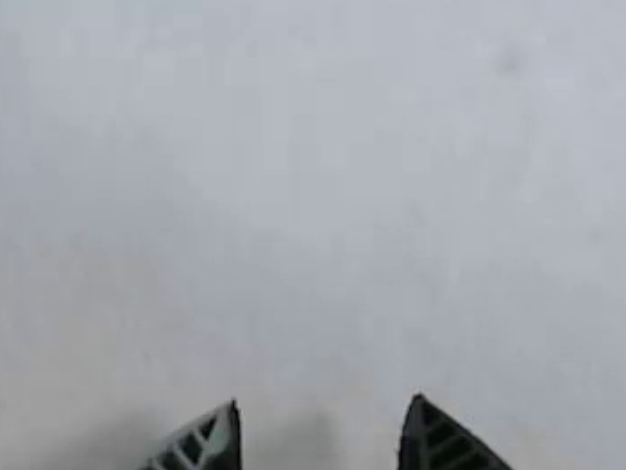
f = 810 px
Estimate the distance from the camera to point <145, 236>. (Unit: millimeters) ~136 millimetres.
Please estimate how far point <163, 75> lies from point <145, 236>. (Unit: millimeters) ~28 millimetres.
What is the depth value of point <13, 127> (millimeters)? ~137 millimetres.
Point <344, 183> is less than 60 millimetres from camera, true? No.
Is point <353, 0> nearer than 260 millimetres to the camera or not? Yes.
If you stretched a string from point <142, 469> straight to point <99, 79>, how long would it be (millimeters)? ~69 millimetres.
